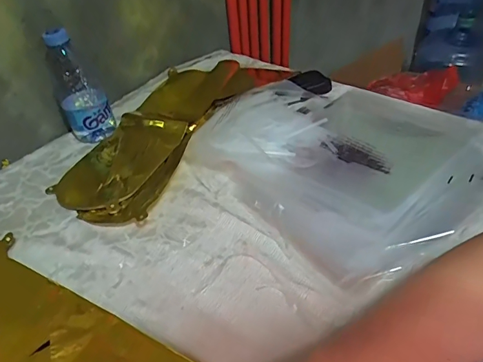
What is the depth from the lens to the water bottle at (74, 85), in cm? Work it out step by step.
Edge pixels: (47, 30), (101, 140)
True span across the view ≈ 18.1 cm
Span in pixels = √((101 − 47)² + (140 − 30)²) = 123 px
Focal length ≈ 390 px
Distance from the camera = focal length × true span / span in pixels = 390 × 18.1 / 123 = 57.4 cm
